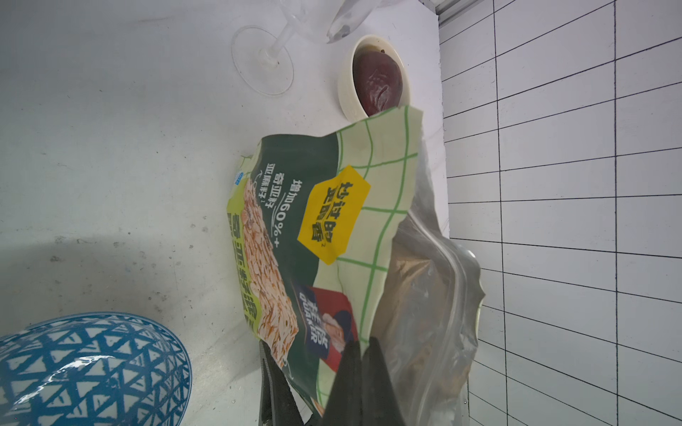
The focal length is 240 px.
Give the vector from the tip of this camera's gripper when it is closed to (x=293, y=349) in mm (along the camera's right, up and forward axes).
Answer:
(-29, -17, 30)

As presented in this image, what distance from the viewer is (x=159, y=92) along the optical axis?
0.680ft

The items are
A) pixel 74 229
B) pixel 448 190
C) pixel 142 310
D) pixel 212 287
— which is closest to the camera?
pixel 74 229

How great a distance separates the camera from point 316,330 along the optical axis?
4.19 inches

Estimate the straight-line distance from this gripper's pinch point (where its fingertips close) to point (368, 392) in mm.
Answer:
29

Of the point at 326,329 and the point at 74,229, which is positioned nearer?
the point at 326,329

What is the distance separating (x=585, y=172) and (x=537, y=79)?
174 millimetres

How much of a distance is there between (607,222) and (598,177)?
0.227ft

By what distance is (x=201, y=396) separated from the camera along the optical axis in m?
0.230

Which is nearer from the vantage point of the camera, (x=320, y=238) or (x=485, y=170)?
(x=320, y=238)

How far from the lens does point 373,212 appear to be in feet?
0.287

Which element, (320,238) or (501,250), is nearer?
(320,238)

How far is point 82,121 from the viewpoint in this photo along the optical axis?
17.8 centimetres

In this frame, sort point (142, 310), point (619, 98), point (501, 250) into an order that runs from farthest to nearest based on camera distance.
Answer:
1. point (501, 250)
2. point (619, 98)
3. point (142, 310)

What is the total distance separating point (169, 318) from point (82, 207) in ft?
0.347

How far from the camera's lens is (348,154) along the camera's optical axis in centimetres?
10.4

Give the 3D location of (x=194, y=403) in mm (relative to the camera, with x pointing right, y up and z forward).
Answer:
(-146, -170, 226)

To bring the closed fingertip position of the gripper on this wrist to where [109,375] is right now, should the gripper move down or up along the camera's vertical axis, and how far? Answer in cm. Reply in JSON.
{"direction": "down", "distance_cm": 4.6}

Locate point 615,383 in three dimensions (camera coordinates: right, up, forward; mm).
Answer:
(439, -265, 391)

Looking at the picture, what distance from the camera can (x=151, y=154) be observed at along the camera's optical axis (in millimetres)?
204

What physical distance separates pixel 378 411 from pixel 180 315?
0.754ft

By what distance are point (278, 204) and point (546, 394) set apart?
0.637 m

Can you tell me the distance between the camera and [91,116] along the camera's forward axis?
18.1 centimetres

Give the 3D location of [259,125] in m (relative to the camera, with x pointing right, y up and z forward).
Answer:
(-0.098, 0.090, 0.263)

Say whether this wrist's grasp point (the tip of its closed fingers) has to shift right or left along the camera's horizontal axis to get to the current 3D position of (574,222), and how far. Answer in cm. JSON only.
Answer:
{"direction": "right", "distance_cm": 39.1}

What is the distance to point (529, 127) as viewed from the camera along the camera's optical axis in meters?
0.446

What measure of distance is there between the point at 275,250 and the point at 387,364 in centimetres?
7.8
